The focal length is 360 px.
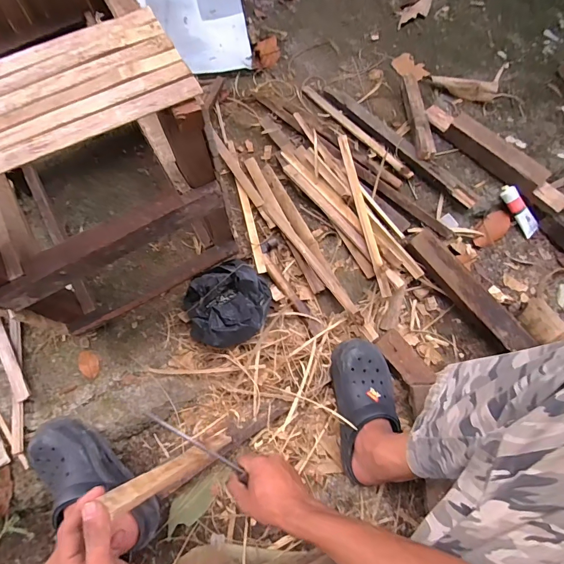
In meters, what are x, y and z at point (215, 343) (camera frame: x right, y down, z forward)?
(-0.131, 0.122, 0.714)

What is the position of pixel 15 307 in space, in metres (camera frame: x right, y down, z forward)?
(-0.397, 0.038, 0.538)

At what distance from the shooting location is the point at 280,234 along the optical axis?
0.832 meters

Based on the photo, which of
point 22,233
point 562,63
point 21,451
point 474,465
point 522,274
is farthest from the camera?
point 562,63

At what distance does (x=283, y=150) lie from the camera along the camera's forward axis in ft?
2.883

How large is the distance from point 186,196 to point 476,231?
695mm

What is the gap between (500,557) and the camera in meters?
0.359

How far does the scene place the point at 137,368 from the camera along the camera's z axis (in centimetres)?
74.8

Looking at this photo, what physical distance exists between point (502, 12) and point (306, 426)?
4.196 feet

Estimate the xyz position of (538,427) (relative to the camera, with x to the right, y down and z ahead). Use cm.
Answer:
(26.3, 14.9, 36.9)

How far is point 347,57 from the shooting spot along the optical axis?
101.8 centimetres

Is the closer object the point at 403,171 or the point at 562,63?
the point at 403,171

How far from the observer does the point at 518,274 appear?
856mm

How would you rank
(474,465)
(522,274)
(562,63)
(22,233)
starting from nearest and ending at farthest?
(474,465)
(22,233)
(522,274)
(562,63)

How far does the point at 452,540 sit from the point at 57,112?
614 millimetres

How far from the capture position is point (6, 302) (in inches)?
20.47

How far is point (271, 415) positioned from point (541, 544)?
0.462 m

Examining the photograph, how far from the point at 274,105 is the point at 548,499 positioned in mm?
934

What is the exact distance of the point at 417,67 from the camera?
99.0 centimetres

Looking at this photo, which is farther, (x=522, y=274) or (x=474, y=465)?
(x=522, y=274)

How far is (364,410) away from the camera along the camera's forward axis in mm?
668

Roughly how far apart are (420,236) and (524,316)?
0.888 feet

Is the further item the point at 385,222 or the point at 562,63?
the point at 562,63
